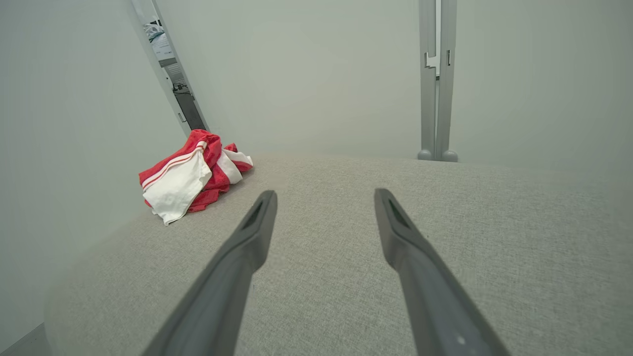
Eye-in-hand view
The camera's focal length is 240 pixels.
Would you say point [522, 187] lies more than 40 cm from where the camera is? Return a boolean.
False
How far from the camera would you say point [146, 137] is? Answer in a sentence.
I'd say 80.2 cm.
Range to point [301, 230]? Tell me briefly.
Looks like 30.4 cm.
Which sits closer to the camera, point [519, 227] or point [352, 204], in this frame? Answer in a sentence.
It looks like point [519, 227] is nearer.
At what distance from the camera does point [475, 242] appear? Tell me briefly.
Around 23.3 cm.
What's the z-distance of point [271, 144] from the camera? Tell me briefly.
102.3 cm.
